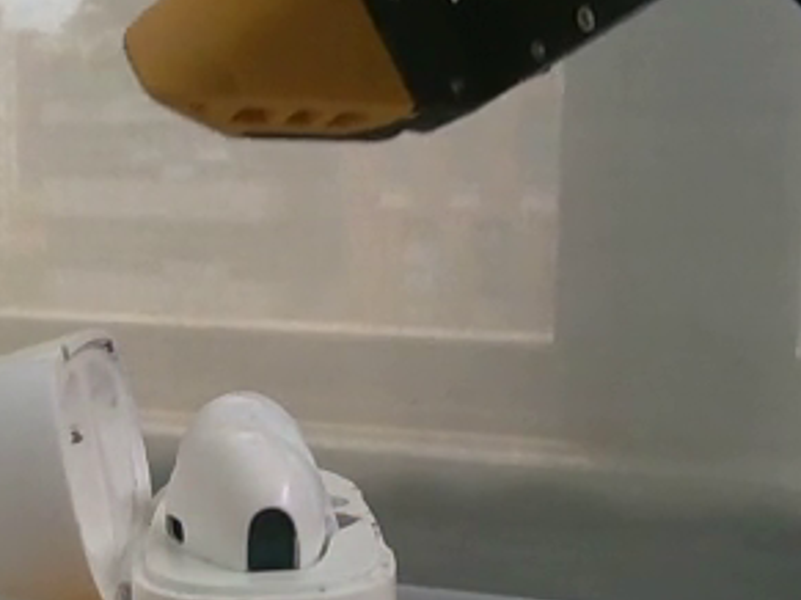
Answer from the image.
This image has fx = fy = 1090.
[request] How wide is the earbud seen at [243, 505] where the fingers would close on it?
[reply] Roughly 0.011 meters
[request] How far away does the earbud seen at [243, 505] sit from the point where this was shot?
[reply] Roughly 0.078 meters
